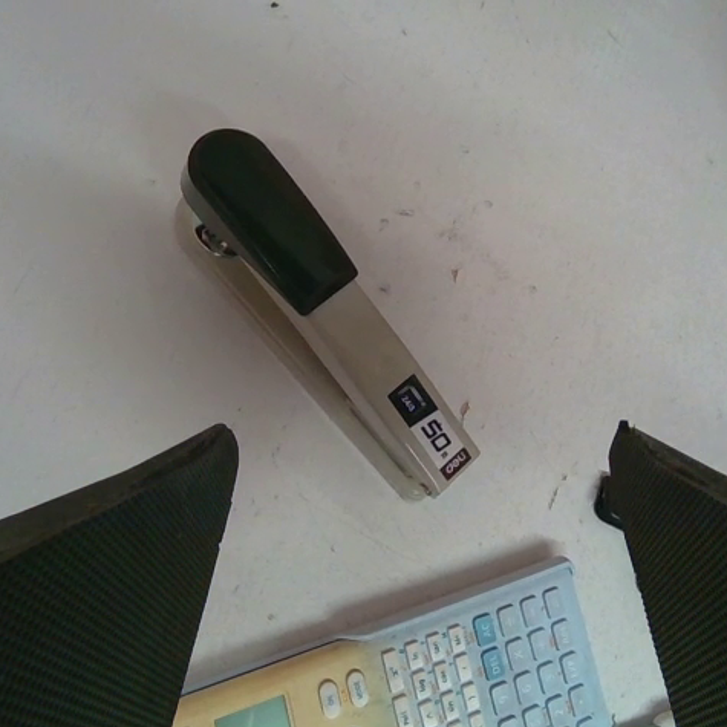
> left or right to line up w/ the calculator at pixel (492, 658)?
right
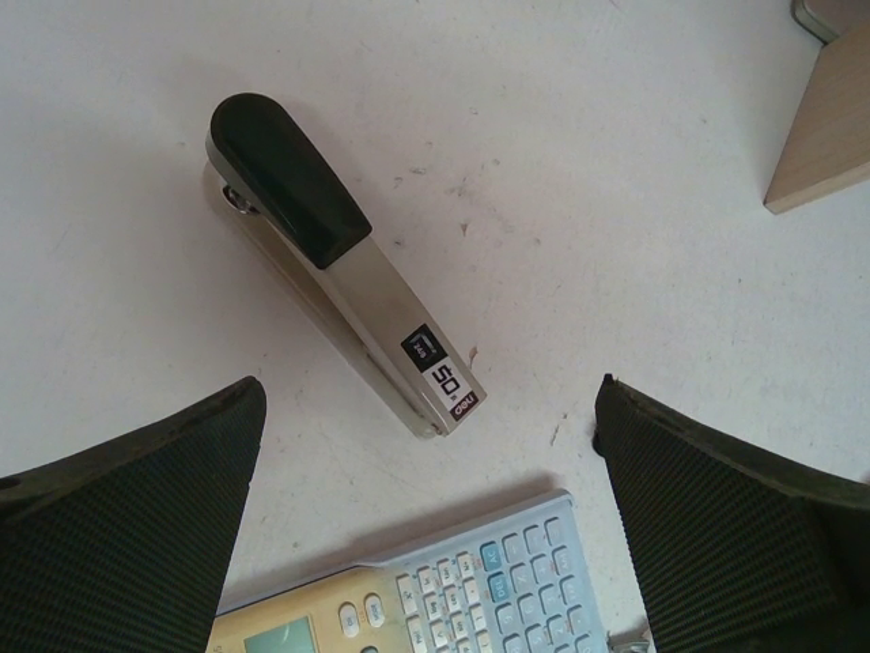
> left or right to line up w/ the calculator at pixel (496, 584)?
right
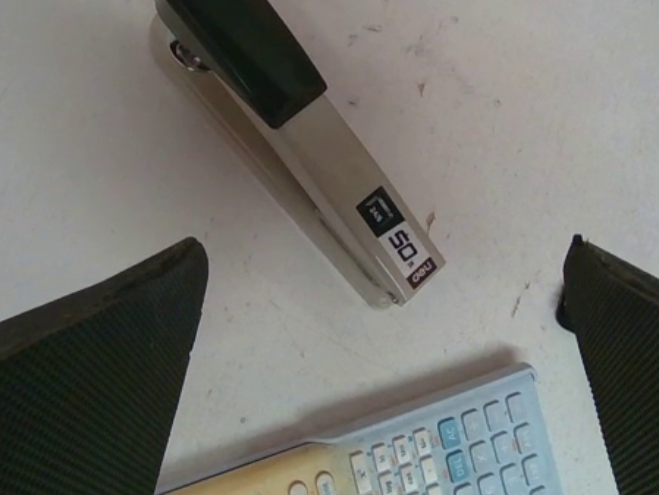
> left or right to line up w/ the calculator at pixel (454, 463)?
right
